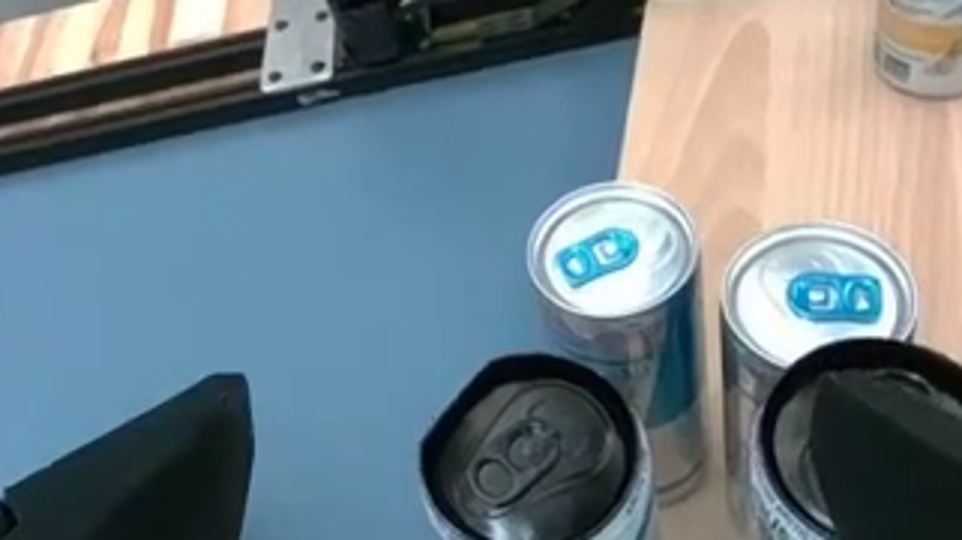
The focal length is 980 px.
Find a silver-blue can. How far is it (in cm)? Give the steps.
Position in the image: (609, 241)
Opposite edges: (556, 345), (699, 339)
Size in pixels = sqrt((699 - 556)^2 + (345 - 339)^2) = 143 px
True size: about 4.6 cm
Depth = focal length * true size / size in pixels = 980 * 4.6 / 143 = 31.5 cm
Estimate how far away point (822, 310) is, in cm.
27.2
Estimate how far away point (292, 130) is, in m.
0.661
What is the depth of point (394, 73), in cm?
65.4
